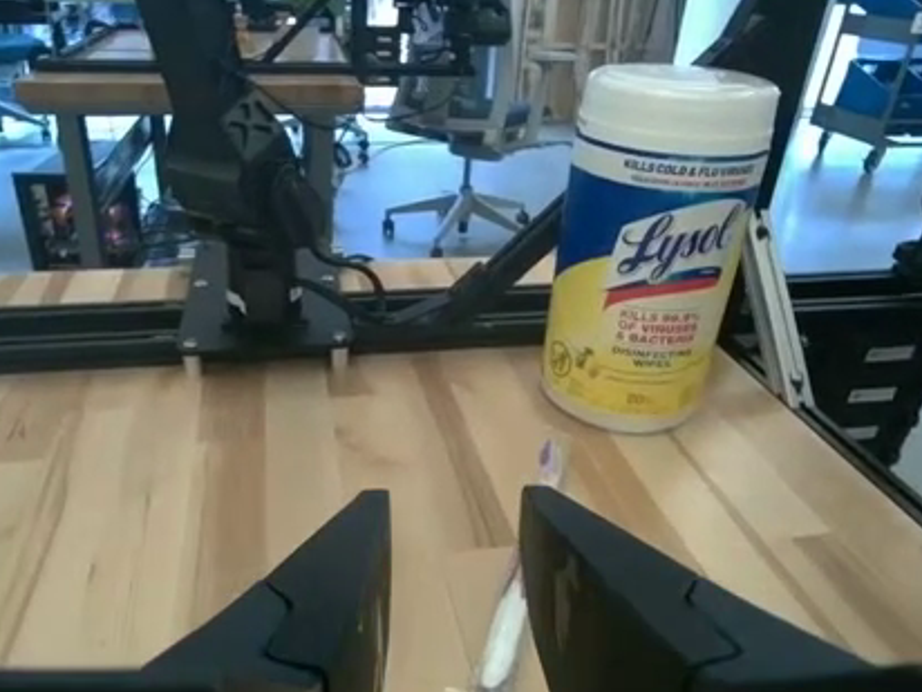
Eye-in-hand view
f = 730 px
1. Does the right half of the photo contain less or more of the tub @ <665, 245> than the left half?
more
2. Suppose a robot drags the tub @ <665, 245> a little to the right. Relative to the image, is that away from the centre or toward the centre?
away from the centre
